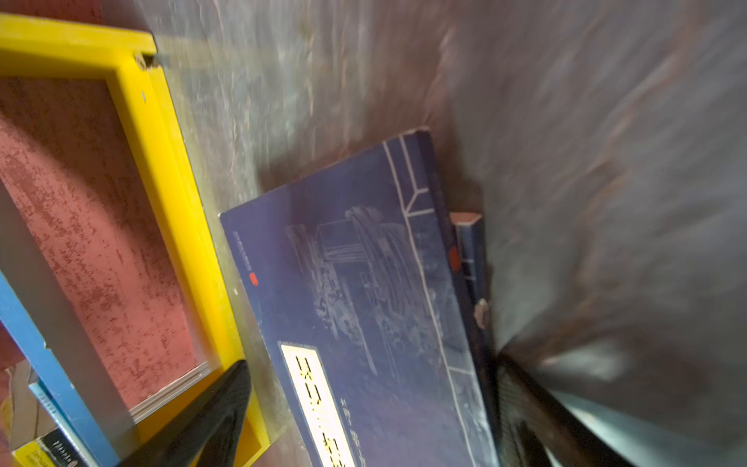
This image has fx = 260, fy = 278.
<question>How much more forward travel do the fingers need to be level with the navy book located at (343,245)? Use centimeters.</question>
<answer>2.3</answer>
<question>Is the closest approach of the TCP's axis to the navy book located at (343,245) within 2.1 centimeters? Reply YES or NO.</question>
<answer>NO</answer>
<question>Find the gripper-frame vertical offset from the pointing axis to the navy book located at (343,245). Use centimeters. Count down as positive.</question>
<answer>-3.7</answer>
